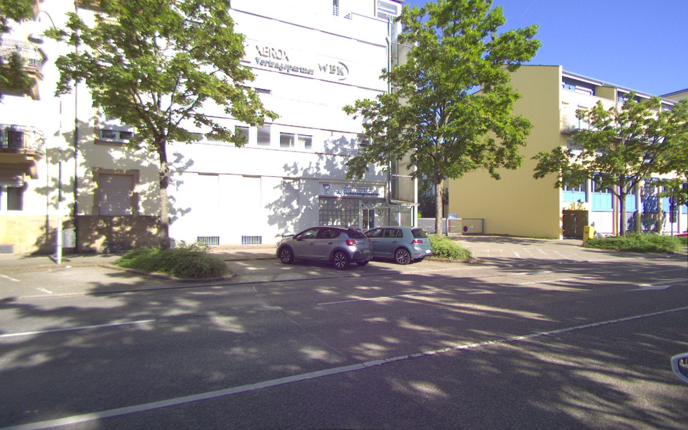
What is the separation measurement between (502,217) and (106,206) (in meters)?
33.1

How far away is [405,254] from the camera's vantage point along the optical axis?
14.0 m

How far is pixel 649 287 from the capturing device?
831 cm

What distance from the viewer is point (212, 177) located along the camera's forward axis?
18.8m

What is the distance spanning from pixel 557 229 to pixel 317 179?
22202 mm

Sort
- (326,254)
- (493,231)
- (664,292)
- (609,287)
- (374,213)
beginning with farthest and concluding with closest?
(493,231) → (374,213) → (326,254) → (609,287) → (664,292)

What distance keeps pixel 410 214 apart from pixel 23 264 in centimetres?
1966

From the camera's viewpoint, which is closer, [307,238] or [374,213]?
[307,238]

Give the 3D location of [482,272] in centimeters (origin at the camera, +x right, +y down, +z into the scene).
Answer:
(434, 170, 1131)

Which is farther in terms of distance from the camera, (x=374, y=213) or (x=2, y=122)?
(x=374, y=213)

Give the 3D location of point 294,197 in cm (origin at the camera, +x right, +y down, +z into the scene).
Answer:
(-306, -116, 2071)

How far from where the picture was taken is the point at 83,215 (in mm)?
16238

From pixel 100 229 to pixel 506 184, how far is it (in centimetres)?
3349

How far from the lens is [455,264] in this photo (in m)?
13.5

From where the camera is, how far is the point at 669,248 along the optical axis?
21.1 metres

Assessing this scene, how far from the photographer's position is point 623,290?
8.09m

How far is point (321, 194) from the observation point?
21.5 meters

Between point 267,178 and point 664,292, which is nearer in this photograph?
point 664,292

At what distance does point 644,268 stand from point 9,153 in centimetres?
2509

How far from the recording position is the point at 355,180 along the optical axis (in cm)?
2244

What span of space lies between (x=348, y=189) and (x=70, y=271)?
14.8m

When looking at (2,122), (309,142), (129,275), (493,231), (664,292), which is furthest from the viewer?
(493,231)

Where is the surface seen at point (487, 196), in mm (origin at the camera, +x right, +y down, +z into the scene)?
(14931, -2177, 37471)
